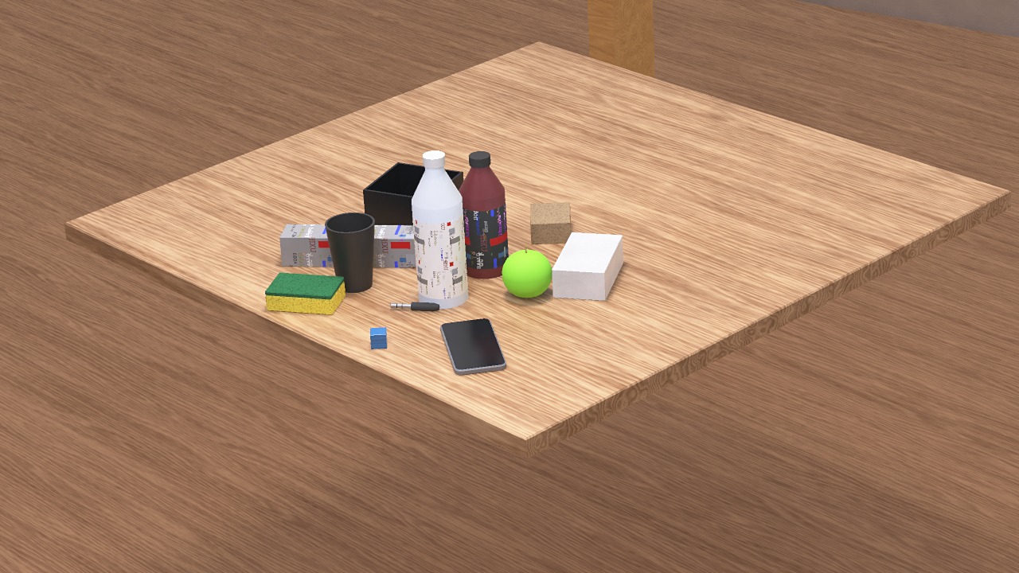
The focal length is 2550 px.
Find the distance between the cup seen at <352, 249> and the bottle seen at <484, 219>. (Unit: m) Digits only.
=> 0.19
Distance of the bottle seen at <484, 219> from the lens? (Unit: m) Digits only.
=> 3.53
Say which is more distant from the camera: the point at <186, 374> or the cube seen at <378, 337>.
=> point at <186, 374>
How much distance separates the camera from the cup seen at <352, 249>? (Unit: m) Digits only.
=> 3.51
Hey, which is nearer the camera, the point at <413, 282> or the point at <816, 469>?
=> point at <413, 282>
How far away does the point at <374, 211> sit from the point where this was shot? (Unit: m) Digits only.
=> 3.72
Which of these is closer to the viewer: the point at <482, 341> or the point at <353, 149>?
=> point at <482, 341>
